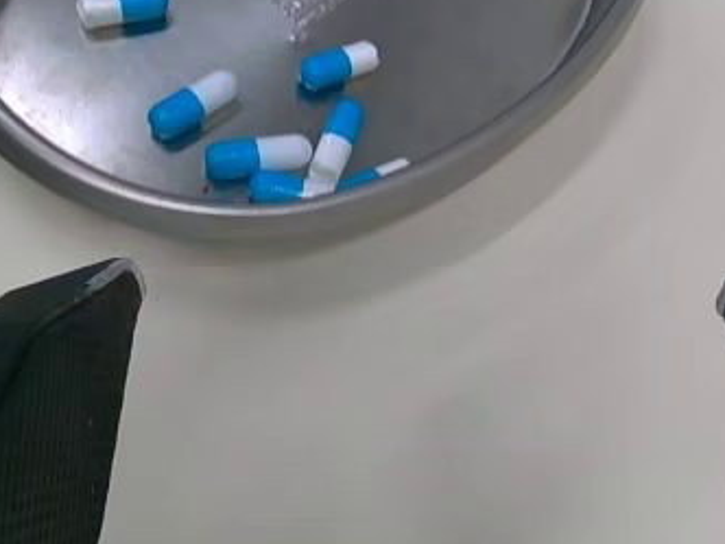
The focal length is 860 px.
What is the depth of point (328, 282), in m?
0.174
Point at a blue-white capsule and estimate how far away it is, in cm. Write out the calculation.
Position in the image: (175, 116)
Edge pixels: (151, 130), (234, 85)
Apparent span = sqrt((234 - 151)^2 + (130 - 85)^2) = 94 px
Physical span ≈ 2.1 cm
Depth = focal length * physical span / apparent span = 860 * 2.1 / 94 = 19.2 cm
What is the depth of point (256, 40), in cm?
19.4
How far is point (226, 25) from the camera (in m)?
0.194
